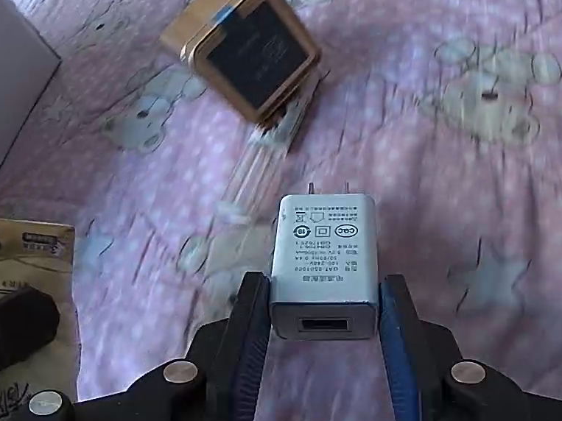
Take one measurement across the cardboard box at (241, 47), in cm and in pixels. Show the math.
Real size ≈ 4.6 cm
Endpoints: (208, 84), (285, 0)
Apparent size = √((285 − 208)² + (84 − 0)²) = 114 px
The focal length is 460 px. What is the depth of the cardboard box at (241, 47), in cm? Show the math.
Depth = focal length × real size / apparent size = 460 × 4.6 / 114 = 18.6 cm
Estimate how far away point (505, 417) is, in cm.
6.5
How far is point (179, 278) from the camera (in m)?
0.17
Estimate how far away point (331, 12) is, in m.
0.23
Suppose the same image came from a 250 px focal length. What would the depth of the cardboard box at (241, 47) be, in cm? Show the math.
Depth = focal length × real size / apparent size = 250 × 4.6 / 114 = 10.1 cm
